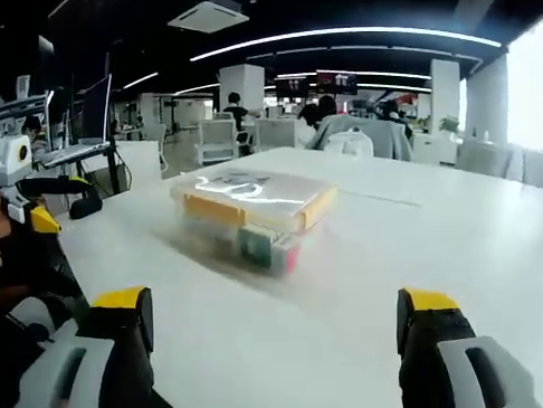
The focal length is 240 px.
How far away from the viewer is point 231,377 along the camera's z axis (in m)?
0.16

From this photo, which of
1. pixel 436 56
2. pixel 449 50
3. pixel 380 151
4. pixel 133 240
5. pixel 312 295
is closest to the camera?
pixel 312 295

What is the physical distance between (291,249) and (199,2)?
3.42m

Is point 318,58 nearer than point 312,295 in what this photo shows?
No

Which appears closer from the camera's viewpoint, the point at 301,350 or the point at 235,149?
the point at 301,350

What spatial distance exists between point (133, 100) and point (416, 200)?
577.2 centimetres

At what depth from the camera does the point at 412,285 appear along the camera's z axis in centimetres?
25.3

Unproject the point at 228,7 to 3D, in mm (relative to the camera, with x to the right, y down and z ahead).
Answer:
(-628, -2753, 2439)

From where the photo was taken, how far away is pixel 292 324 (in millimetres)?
218

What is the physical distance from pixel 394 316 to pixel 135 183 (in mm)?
2147

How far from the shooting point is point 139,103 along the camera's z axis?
4429 millimetres

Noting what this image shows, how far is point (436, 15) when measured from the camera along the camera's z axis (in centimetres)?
206.0

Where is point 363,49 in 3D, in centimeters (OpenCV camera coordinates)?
(205.6, -339.4, 414.7)

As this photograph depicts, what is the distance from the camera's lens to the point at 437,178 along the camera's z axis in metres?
0.70

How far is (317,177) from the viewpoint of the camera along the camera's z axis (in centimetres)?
71.8

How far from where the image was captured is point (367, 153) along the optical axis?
1.17 metres

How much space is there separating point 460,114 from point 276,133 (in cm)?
476.5

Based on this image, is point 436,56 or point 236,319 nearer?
point 236,319

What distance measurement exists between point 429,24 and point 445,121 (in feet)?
5.71

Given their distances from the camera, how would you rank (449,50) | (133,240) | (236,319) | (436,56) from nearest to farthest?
(236,319), (133,240), (449,50), (436,56)

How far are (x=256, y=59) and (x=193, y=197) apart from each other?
18.680 feet

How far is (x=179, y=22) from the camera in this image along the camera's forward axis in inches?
102.75

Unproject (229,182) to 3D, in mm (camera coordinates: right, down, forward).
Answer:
(-65, -32, 361)
